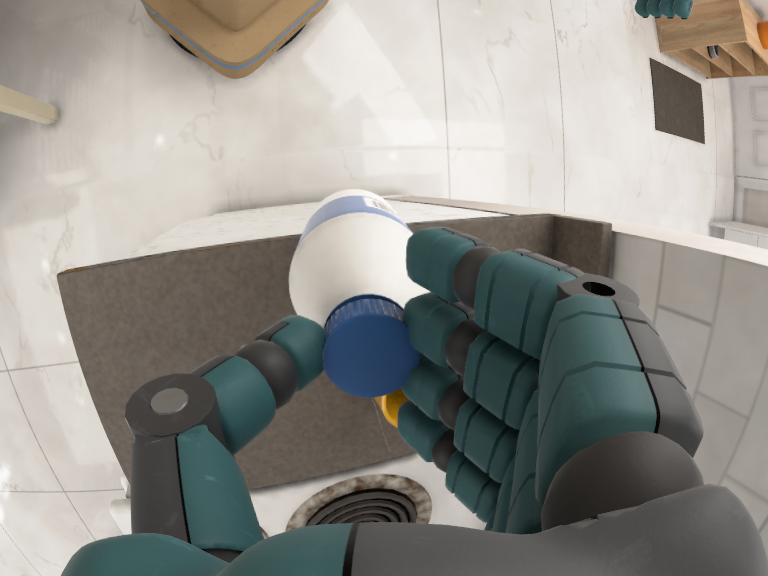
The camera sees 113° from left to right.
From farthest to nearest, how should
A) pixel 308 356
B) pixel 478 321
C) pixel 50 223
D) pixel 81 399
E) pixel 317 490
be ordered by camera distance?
pixel 81 399
pixel 50 223
pixel 317 490
pixel 308 356
pixel 478 321

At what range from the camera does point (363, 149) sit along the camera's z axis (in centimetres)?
127.7

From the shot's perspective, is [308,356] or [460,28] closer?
[308,356]

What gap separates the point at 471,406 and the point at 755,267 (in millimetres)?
333

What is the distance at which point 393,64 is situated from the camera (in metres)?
1.229

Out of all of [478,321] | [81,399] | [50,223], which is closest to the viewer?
[478,321]

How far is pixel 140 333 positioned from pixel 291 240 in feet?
0.620

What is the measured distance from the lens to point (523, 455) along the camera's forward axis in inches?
3.43

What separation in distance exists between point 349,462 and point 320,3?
123.3cm

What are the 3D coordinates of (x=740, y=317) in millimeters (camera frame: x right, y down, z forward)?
(343, 28, 264)

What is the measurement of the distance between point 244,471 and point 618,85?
87.88 inches

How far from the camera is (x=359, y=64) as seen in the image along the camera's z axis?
3.910ft

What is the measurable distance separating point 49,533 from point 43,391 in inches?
35.49

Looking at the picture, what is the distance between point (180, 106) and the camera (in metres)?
1.036

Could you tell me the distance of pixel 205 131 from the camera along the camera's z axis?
108.7cm

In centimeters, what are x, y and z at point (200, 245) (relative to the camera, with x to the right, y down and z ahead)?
(-24.3, -5.6, 47.5)

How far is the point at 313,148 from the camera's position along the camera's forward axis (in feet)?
4.004

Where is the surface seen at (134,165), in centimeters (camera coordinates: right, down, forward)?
(-79.9, -39.2, 103.1)

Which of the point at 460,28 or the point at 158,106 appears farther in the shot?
the point at 460,28

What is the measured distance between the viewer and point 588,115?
1.567 metres

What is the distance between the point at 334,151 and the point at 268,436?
40.77 inches

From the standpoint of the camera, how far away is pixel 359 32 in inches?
45.63
